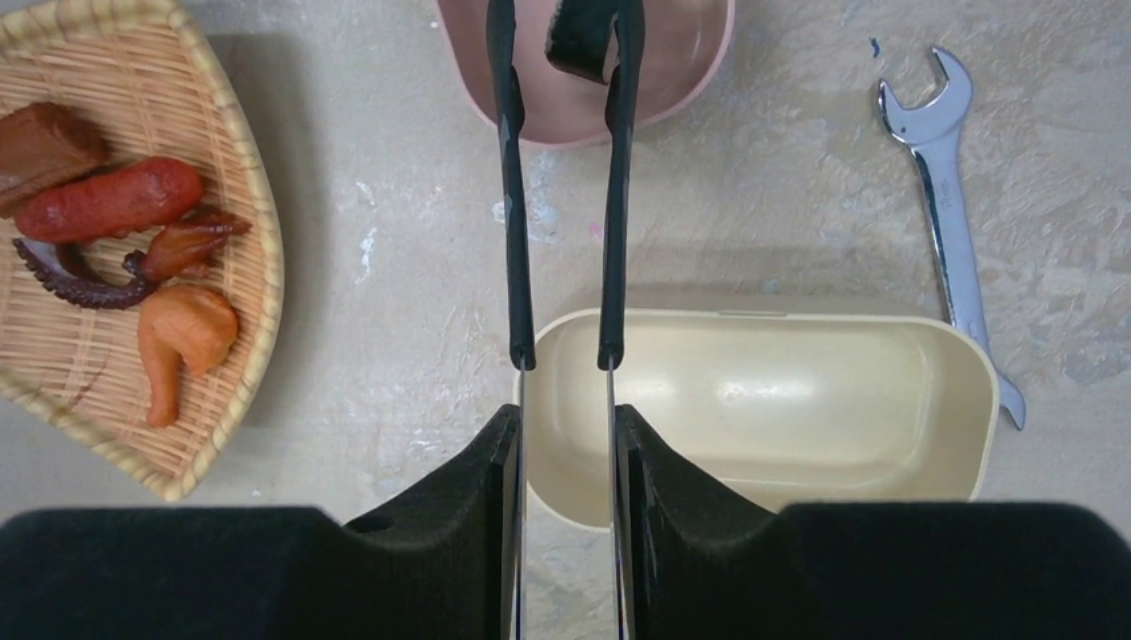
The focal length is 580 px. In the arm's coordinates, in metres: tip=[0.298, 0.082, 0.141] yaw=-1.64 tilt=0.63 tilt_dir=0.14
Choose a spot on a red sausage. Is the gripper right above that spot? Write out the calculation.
Red sausage: at (135, 199)
Going straight down, the gripper lands at: (611, 329)
Offset right in the picture ≈ -0.204 m
Offset up in the picture ≈ 0.060 m
Picture right, in the arm's axes = (cos(yaw), sin(yaw)) = (cos(-1.64), sin(-1.64)) = (-0.069, -0.998)
Picture up, in the arm's axes = (-sin(yaw), cos(yaw)) = (0.998, -0.069)
Move = offset right × picture right + offset up × picture up = -0.204 × (-0.069, -0.998) + 0.060 × (0.998, -0.069) = (0.074, 0.199) m
Target = tip + move = (0.298, 0.082) + (0.074, 0.199) = (0.372, 0.281) m
Distance to move = √(0.074² + 0.199²) = 0.212 m
Lined up (within 0.02 m)? 0.212 ≥ 0.02, so no
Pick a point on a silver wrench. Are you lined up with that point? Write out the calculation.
Silver wrench: at (924, 127)
Going straight down, the gripper lands at: (611, 329)
Offset right in the picture ≈ 0.125 m
Offset up in the picture ≈ 0.088 m
Picture right, in the arm's axes = (cos(yaw), sin(yaw)) = (cos(-1.64), sin(-1.64)) = (-0.069, -0.998)
Picture up, in the arm's axes = (-sin(yaw), cos(yaw)) = (0.998, -0.069)
Move = offset right × picture right + offset up × picture up = 0.125 × (-0.069, -0.998) + 0.088 × (0.998, -0.069) = (0.079, -0.131) m
Target = tip + move = (0.298, 0.082) + (0.079, -0.131) = (0.377, -0.049) m
Distance to move = √(0.079² + (-0.131)²) = 0.153 m
Lined up (within 0.02 m)? 0.153 ≥ 0.02, so no
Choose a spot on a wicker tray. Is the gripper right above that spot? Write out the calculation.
Wicker tray: at (104, 56)
Going straight down, the gripper lands at: (611, 329)
Offset right in the picture ≈ -0.215 m
Offset up in the picture ≈ 0.119 m
Picture right, in the arm's axes = (cos(yaw), sin(yaw)) = (cos(-1.64), sin(-1.64)) = (-0.069, -0.998)
Picture up, in the arm's axes = (-sin(yaw), cos(yaw)) = (0.998, -0.069)
Move = offset right × picture right + offset up × picture up = -0.215 × (-0.069, -0.998) + 0.119 × (0.998, -0.069) = (0.134, 0.206) m
Target = tip + move = (0.298, 0.082) + (0.134, 0.206) = (0.432, 0.288) m
Distance to move = √(0.134² + 0.206²) = 0.246 m
Lined up (within 0.02 m)? 0.246 ≥ 0.02, so no
